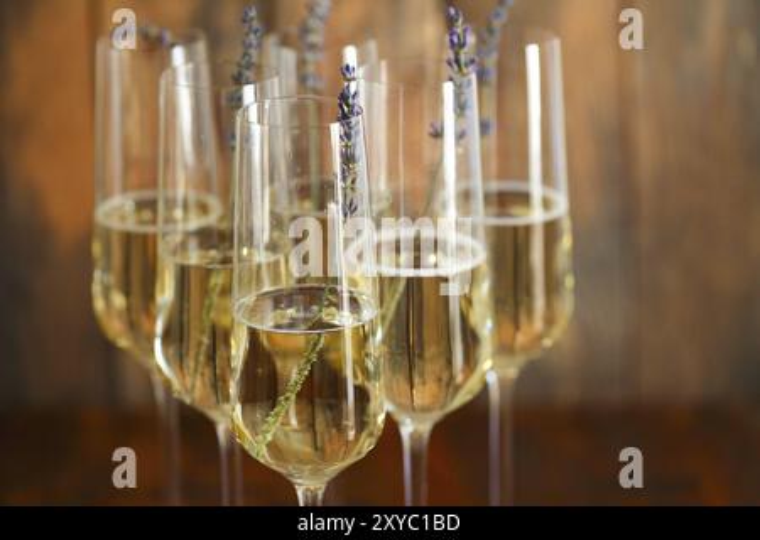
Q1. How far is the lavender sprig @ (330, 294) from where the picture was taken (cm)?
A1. 74.7

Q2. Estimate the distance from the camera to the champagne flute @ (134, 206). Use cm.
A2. 92.8

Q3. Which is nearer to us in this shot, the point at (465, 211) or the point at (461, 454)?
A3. point at (465, 211)

